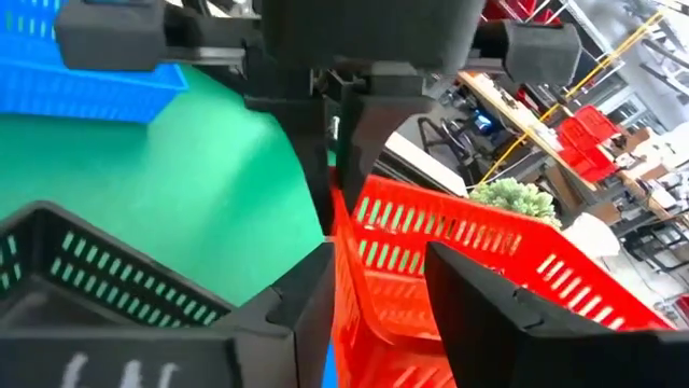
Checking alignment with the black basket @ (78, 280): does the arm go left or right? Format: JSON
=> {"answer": "left"}
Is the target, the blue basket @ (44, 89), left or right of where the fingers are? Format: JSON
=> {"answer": "left"}
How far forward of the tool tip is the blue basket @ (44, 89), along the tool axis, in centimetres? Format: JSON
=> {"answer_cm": 15.5}
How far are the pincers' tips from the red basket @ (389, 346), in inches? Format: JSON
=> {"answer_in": 1.1}
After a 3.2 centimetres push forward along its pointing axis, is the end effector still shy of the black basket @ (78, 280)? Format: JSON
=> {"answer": true}
